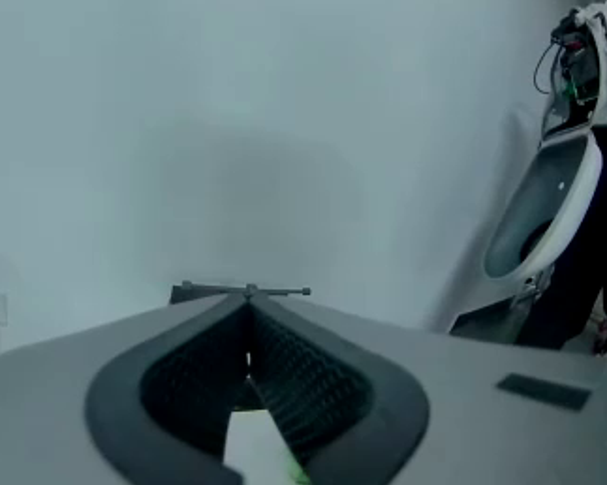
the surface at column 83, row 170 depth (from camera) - 374mm
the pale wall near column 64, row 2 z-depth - 234mm
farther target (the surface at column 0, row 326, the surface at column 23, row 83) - The surface at column 0, row 326
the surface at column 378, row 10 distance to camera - 526mm
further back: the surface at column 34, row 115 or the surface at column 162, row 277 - The surface at column 162, row 277
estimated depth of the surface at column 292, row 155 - 562mm
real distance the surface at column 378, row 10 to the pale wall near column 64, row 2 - 662mm
